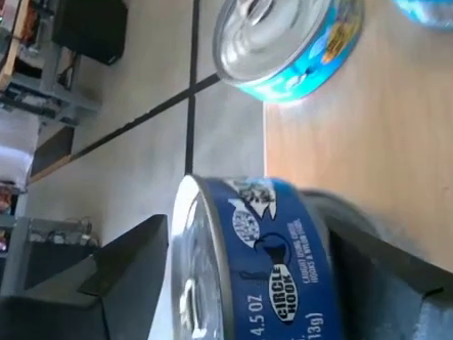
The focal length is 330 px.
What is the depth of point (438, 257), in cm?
12.6
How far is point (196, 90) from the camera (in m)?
2.055
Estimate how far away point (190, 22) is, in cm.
227.6
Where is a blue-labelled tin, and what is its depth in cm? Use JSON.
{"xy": [287, 31], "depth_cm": 16.7}
